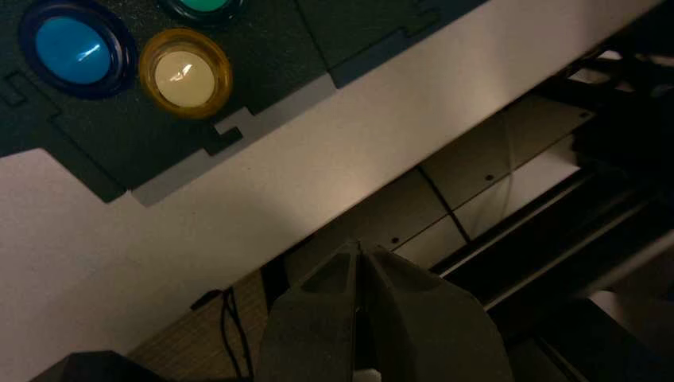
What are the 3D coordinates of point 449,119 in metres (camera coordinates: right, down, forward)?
(0.093, -0.060, 0.282)

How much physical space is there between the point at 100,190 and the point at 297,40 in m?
0.102

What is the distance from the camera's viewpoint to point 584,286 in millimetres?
271

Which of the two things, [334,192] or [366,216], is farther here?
[366,216]

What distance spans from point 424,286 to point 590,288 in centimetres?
25.7

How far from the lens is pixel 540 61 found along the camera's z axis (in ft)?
0.919

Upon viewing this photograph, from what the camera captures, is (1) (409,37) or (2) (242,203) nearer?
(1) (409,37)

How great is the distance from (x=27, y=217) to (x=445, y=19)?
0.278 meters

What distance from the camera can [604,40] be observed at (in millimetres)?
288

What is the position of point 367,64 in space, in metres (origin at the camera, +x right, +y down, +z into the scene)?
(0.014, -0.056, 0.151)

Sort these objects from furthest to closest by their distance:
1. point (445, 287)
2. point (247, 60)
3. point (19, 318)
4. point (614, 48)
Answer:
1. point (614, 48)
2. point (19, 318)
3. point (247, 60)
4. point (445, 287)

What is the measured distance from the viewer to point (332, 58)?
0.479 feet

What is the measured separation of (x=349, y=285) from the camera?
0.310 feet

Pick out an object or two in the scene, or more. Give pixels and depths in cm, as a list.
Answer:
- blue button (72, 51): 11.2 cm

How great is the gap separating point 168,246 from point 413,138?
0.210 meters

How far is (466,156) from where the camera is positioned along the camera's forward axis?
44.7 centimetres

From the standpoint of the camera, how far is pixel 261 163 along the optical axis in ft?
0.831

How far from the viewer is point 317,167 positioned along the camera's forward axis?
0.268 meters
